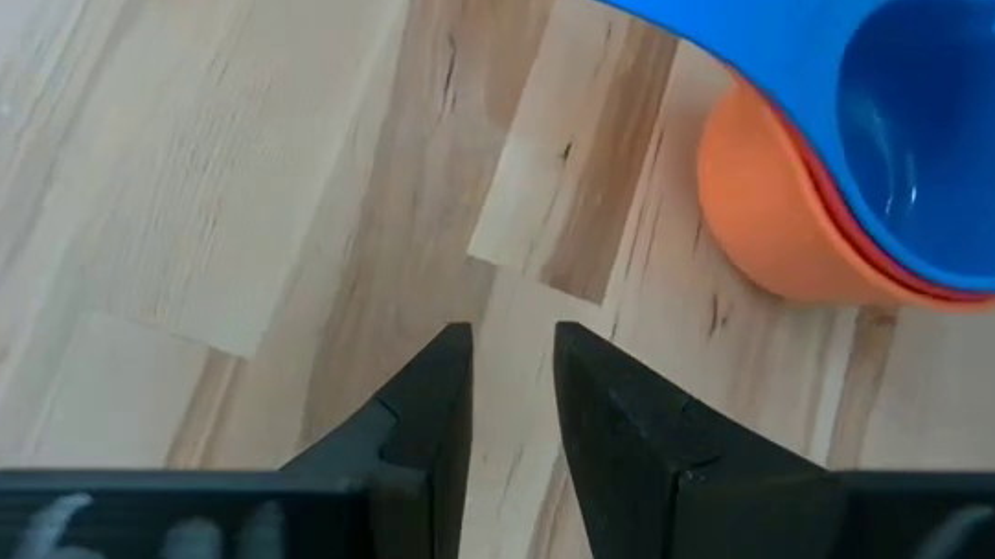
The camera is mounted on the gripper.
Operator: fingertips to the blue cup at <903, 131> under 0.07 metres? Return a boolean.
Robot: False
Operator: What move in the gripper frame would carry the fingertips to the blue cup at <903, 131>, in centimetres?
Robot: Right 12.6 centimetres / up 2.7 centimetres / forward 8.8 centimetres.
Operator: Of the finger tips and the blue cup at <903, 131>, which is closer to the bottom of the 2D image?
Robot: The finger tips.
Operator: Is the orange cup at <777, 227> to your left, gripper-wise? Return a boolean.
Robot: False
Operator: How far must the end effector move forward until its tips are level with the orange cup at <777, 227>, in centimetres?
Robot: 5.1 centimetres.
